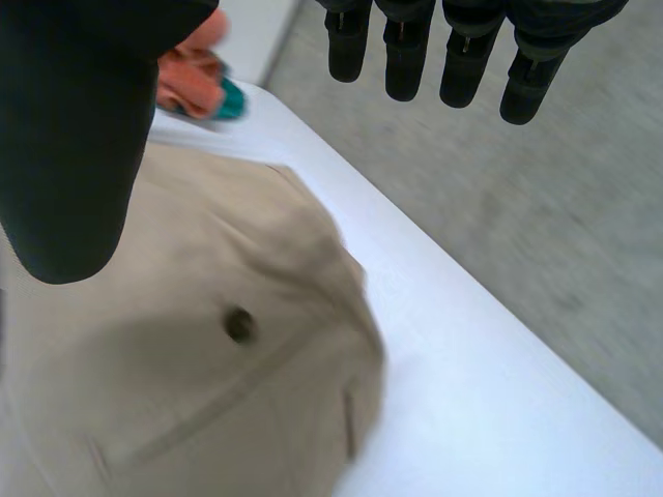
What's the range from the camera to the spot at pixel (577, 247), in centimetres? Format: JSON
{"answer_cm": 58.5}

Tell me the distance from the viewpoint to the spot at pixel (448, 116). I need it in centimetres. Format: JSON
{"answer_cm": 69.2}

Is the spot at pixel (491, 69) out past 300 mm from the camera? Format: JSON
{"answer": true}

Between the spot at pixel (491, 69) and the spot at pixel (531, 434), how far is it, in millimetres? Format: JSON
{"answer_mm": 520}

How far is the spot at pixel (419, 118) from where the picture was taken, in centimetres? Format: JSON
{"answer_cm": 72.7}

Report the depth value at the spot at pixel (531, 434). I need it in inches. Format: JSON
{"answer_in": 17.0}

